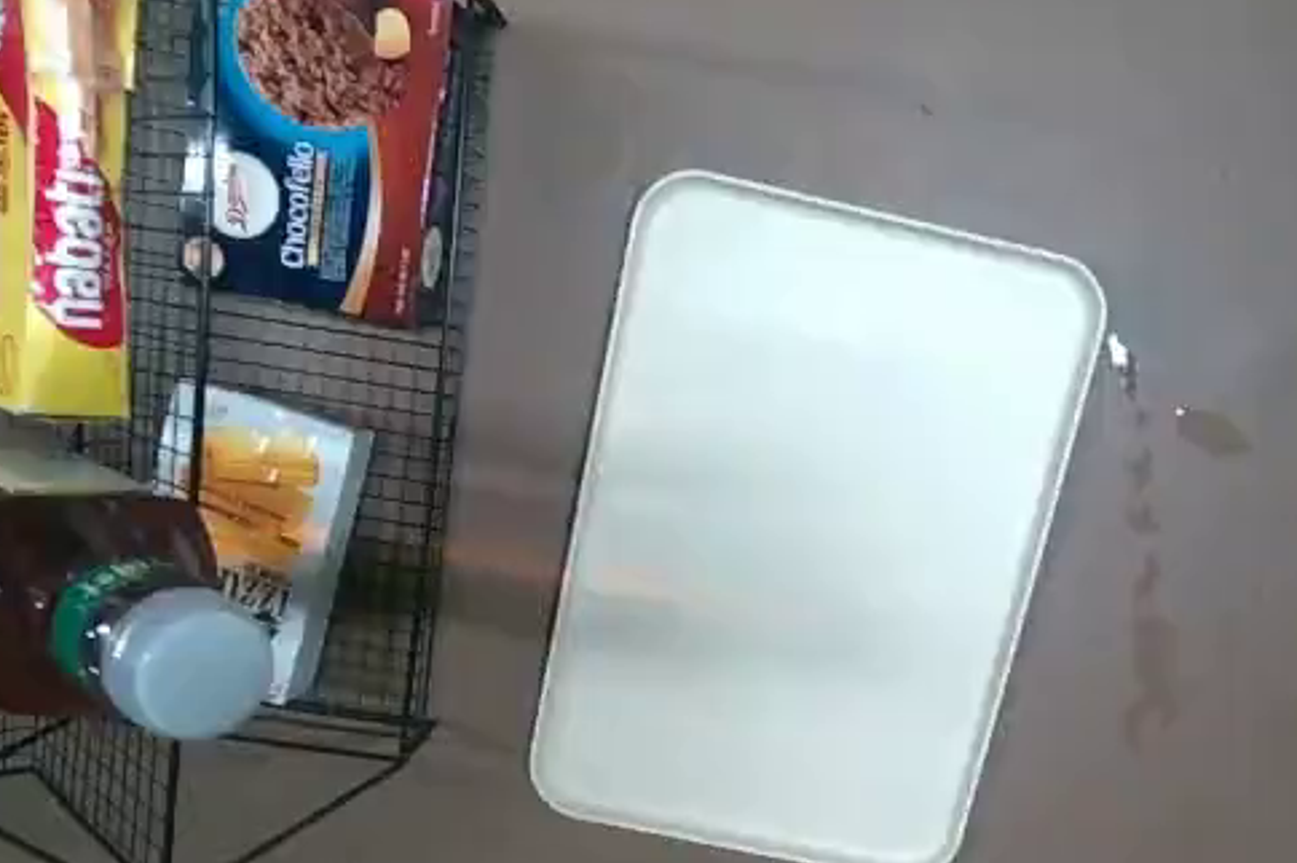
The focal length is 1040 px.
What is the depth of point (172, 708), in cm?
27.9
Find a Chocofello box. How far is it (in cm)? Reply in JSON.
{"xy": [330, 196], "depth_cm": 50.8}
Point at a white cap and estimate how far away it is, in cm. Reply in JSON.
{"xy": [186, 666], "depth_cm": 27.9}
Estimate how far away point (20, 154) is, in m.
0.36
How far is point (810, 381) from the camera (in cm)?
58.7
